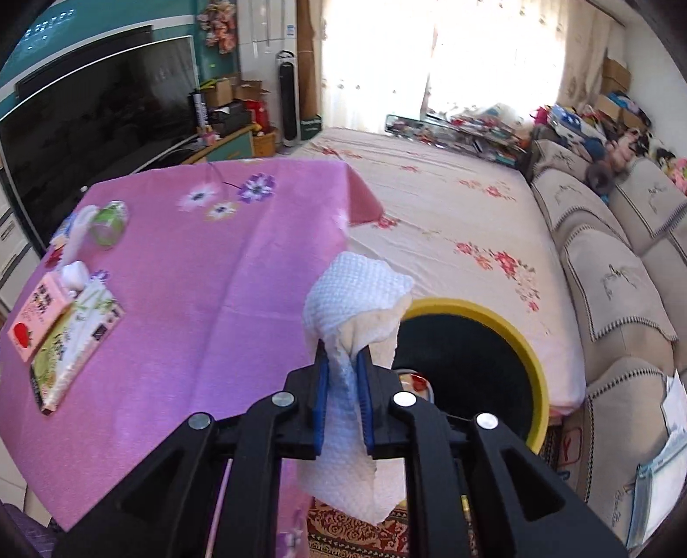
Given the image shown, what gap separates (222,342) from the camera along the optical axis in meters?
0.21

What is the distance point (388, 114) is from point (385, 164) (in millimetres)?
976

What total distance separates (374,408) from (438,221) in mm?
1261

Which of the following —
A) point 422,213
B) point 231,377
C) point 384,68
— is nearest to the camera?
point 231,377

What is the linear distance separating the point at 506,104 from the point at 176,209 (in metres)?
2.74

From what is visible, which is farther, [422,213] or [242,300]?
[422,213]

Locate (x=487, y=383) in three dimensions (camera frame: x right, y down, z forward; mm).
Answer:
(190, 136, 298)

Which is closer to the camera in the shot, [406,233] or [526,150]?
[406,233]

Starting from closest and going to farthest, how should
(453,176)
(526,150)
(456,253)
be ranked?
(456,253)
(453,176)
(526,150)

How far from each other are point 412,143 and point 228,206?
204.3 cm

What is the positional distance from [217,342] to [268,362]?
0.05 m

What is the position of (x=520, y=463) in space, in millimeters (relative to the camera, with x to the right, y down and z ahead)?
(46, 48, 45)

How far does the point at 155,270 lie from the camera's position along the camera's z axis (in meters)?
0.26

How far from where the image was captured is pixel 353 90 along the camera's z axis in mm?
2170

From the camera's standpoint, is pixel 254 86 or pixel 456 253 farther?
pixel 254 86

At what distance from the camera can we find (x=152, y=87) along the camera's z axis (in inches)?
41.53

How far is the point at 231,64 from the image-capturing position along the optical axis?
168.1 cm

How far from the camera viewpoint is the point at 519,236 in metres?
1.18

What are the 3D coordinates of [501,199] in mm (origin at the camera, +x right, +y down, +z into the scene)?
(988, -497, 1421)

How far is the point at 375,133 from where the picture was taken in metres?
2.11

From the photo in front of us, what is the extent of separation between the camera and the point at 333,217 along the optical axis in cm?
31.2

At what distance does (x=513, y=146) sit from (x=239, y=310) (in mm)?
2471

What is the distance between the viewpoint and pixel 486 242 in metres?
1.13
